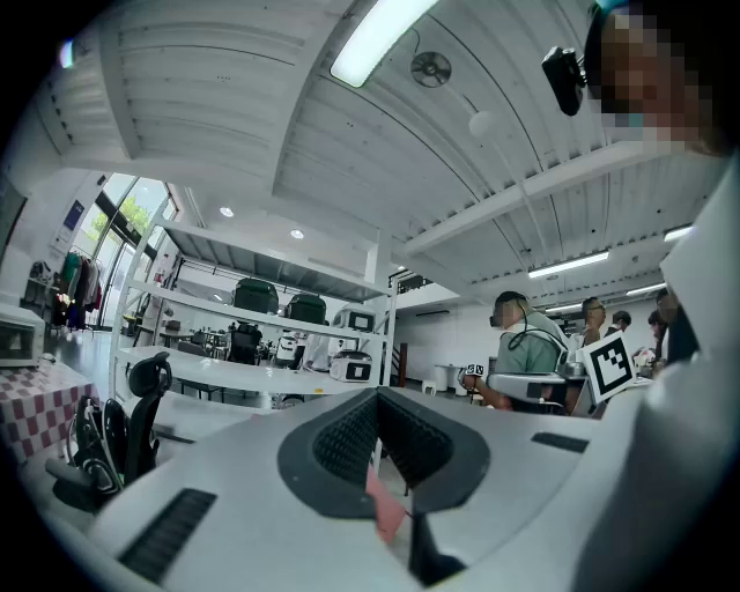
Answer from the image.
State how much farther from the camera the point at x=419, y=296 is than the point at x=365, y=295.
2.67 m
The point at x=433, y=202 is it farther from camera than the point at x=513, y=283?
no
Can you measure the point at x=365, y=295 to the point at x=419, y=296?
2.96 m
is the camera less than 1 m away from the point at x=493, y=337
no
